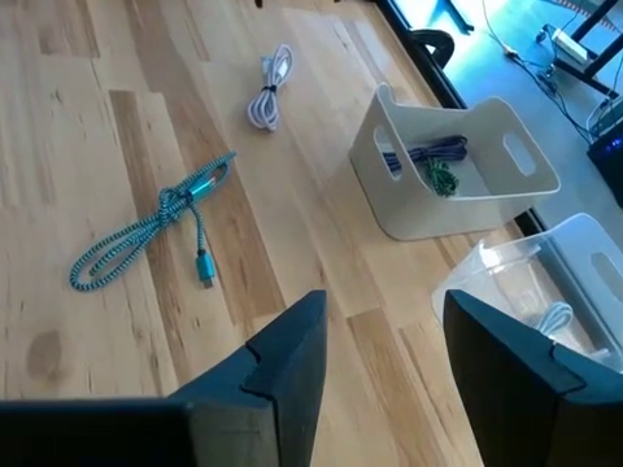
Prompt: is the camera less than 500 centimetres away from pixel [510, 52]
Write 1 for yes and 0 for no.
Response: 1

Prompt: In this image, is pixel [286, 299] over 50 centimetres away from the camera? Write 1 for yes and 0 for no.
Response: 0

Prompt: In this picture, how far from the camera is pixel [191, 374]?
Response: 28.1 centimetres

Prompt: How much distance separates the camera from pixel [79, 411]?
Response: 3.7 centimetres

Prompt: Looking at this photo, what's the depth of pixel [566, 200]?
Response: 222.1 centimetres

